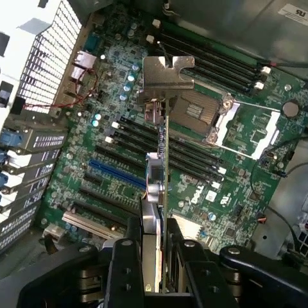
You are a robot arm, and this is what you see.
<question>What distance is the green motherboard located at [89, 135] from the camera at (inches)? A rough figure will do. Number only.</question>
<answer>13</answer>
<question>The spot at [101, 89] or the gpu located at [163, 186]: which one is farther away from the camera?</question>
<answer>spot at [101, 89]</answer>
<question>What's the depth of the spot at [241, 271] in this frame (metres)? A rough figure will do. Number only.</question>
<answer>0.10</answer>
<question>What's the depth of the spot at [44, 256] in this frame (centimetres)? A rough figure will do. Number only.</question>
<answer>30</answer>
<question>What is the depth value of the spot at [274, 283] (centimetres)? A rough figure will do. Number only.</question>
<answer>9</answer>
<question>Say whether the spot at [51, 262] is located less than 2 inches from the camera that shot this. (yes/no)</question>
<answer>No.</answer>
